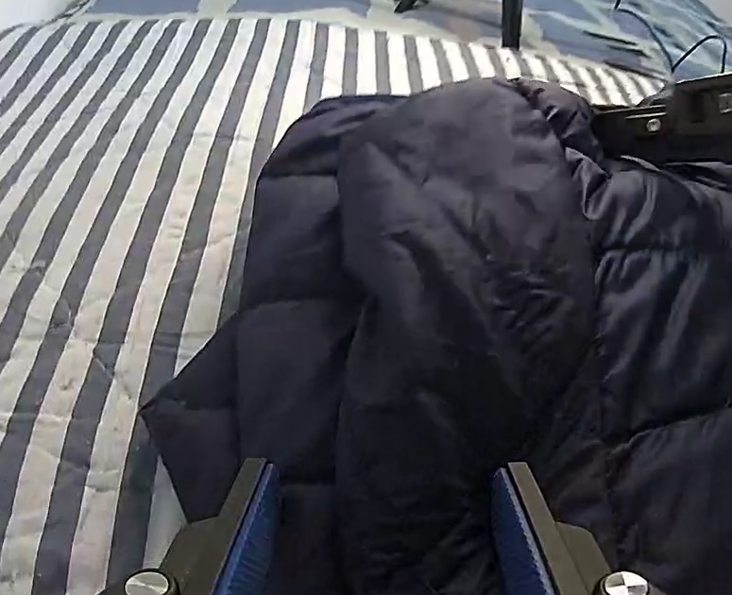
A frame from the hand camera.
range to point (1, 297):
0.189 meters.
farther item, point (315, 534) vs point (166, 52):
Point (166, 52).
true distance point (1, 297) to point (110, 179):
0.083 meters.
depth reading for point (197, 393):
0.159 meters.
point (96, 529) depth estimate:
0.137 meters.
point (110, 179) vs point (126, 32) farther:
Point (126, 32).
point (197, 393) ↔ point (126, 32) distance:
0.353 meters.
